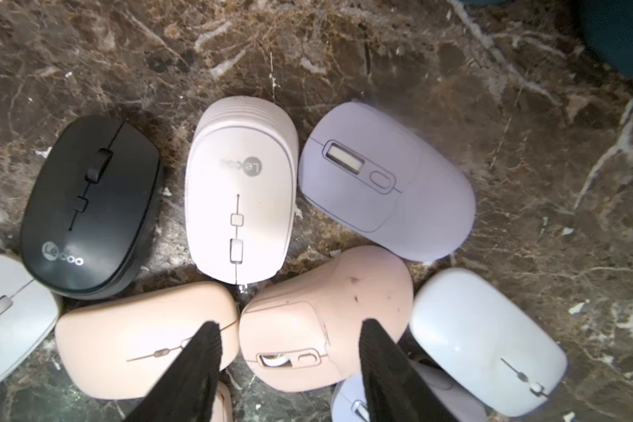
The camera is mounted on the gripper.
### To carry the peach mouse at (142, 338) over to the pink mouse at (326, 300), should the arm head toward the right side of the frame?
Yes.

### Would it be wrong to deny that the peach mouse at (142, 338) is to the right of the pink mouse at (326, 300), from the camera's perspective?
No.

